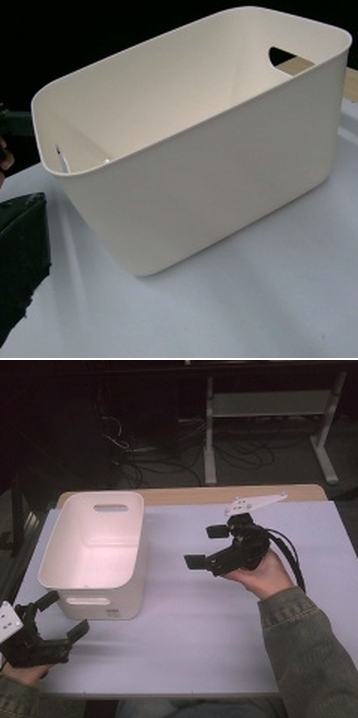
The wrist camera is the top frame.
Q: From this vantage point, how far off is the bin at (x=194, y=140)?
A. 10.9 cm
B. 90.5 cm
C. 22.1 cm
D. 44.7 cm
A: C.
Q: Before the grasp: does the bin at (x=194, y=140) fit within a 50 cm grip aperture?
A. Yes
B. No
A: A.
